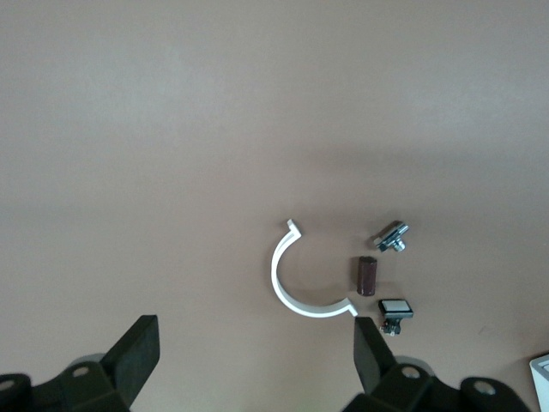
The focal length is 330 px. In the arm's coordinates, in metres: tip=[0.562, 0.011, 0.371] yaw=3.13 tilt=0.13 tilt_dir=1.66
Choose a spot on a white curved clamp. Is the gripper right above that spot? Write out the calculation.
White curved clamp: at (305, 309)
Spot straight below the gripper: (267, 198)
Error right in the picture ≈ 0.061 m
Error up in the picture ≈ -0.192 m
Picture right, in the arm's axes = (cos(yaw), sin(yaw)) = (cos(3.13), sin(3.13)) = (-1.000, 0.012)
Picture up, in the arm's axes = (-sin(yaw), cos(yaw)) = (-0.012, -1.000)
Move = error right × picture right + error up × picture up = 0.061 × (-1.000, 0.012) + (-0.192) × (-0.012, -1.000) = (-0.059, 0.193) m
Goal = tip + move = (0.562, 0.011) + (-0.059, 0.193) = (0.503, 0.204) m
Distance to move = √((-0.059)² + 0.193²) = 0.202 m
Lined up (within 0.02 m)? 0.202 ≥ 0.02, so no
